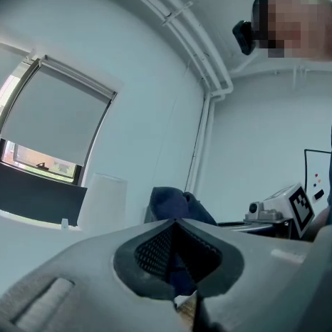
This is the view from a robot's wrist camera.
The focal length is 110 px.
(1) Of the two, the spot at pixel <254, 198> and the lamp at <102, 200>, which is closest to the camera? Tell me briefly.
Solution: Closer: the lamp at <102, 200>
(2) In three-dimensional space, how far apart are the lamp at <102, 200> and the spot at pixel <173, 124>? Give it in m. Answer in a sentence.
Solution: It comes to 1.00 metres.
(3) What depth would a depth sensor at the camera report for the spot at pixel <140, 99>? Give it in m. Tell me briefly.
Solution: Estimated at 0.80 metres.
(4) What is the depth value of the spot at pixel <190, 157>? Give it in m. Tell me briefly.
Solution: Approximately 1.34 metres.
